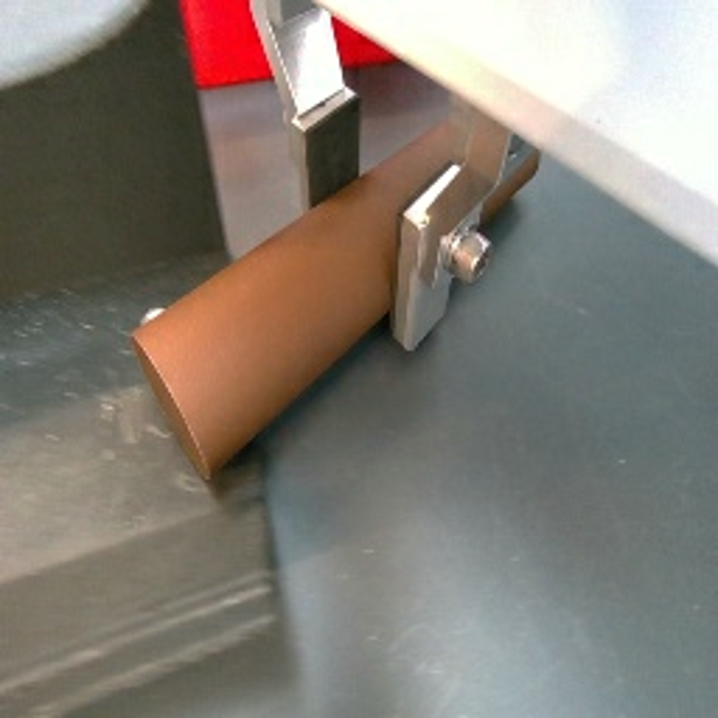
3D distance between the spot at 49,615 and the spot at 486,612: 0.10 m.
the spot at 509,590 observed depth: 0.11 m.
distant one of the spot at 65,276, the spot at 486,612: The spot at 65,276.
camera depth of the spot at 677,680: 0.11 m.
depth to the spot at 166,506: 0.11 m.
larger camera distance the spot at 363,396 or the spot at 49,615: The spot at 363,396.
